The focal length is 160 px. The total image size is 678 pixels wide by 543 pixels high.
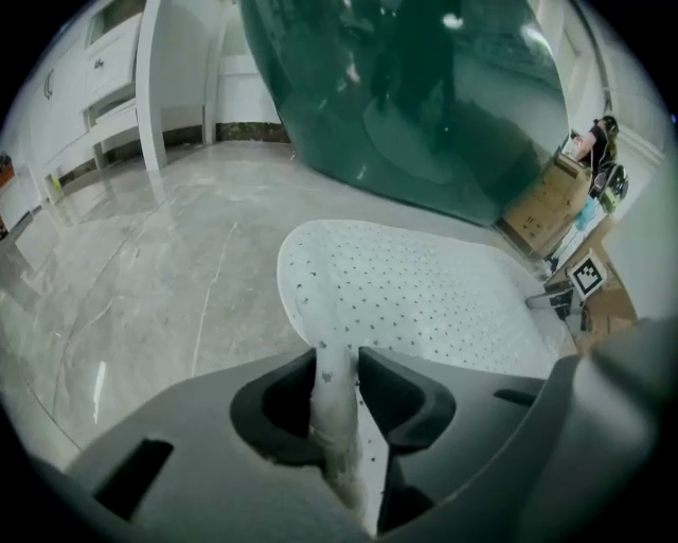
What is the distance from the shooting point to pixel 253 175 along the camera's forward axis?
29.7cm

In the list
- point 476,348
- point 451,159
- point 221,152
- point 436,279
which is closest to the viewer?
point 476,348

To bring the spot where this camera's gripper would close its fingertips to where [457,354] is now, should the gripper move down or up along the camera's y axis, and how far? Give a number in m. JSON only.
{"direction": "down", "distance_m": 0.031}

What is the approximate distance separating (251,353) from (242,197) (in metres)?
0.243

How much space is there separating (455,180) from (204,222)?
1.668 ft

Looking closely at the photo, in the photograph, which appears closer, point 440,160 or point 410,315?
point 410,315

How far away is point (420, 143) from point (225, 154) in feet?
1.884

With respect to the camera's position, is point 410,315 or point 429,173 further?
point 429,173

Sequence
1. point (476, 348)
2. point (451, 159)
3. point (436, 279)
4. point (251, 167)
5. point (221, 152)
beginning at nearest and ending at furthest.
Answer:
point (476, 348), point (436, 279), point (451, 159), point (251, 167), point (221, 152)

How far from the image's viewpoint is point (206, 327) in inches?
3.84

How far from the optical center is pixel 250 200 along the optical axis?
224 millimetres

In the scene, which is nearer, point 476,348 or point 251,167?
point 476,348

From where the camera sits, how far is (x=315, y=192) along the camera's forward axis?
0.291 meters

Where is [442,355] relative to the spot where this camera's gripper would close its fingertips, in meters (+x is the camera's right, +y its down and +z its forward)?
(0.088, 0.027, 0.015)

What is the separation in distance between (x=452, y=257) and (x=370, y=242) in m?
0.168

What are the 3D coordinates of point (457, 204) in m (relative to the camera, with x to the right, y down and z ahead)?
(0.338, -0.192, 0.379)

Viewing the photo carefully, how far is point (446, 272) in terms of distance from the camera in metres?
0.215

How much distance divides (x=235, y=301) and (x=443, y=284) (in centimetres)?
23.8

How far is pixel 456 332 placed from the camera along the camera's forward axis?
5.74 inches

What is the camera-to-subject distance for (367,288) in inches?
6.16

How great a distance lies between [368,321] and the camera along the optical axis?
0.133 metres

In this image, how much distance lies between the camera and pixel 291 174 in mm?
337

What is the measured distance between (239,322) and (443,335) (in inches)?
7.32

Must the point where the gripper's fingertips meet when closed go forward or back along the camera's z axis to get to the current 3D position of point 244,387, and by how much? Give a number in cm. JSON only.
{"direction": "back", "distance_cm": 5.5}

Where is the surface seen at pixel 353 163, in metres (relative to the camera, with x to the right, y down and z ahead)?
(0.029, -0.227, 0.301)

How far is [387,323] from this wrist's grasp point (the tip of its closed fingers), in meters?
0.043

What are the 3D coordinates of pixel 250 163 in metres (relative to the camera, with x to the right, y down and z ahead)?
(-0.239, -0.288, 0.350)
